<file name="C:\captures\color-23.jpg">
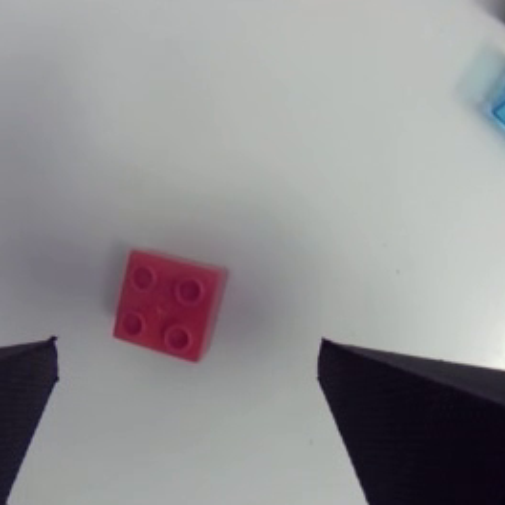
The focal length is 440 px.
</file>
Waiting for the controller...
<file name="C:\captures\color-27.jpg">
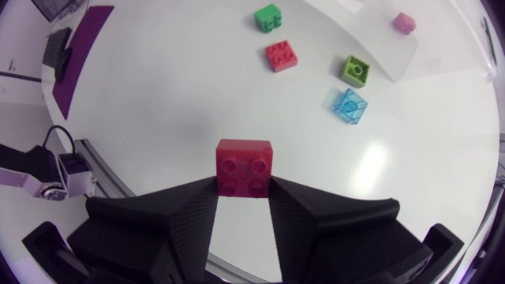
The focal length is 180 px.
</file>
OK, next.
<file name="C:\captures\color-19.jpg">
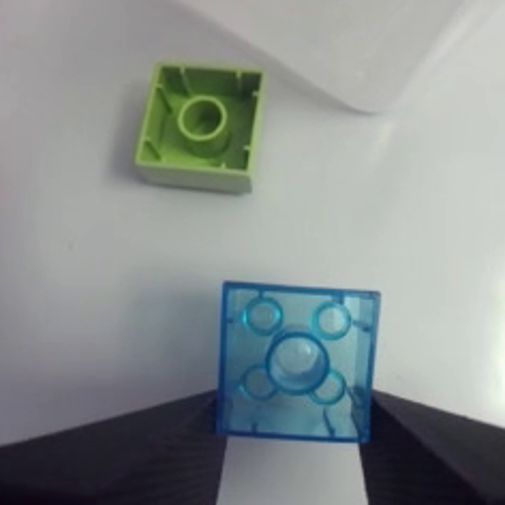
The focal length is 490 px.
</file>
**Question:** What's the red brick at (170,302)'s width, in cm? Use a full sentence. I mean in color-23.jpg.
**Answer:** The width across the red brick at (170,302) works out to 3.3 cm.

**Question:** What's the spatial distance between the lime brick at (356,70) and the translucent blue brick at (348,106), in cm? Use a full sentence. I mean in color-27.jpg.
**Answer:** The straight-line distance between the lime brick at (356,70) and the translucent blue brick at (348,106) is 5.2 cm.

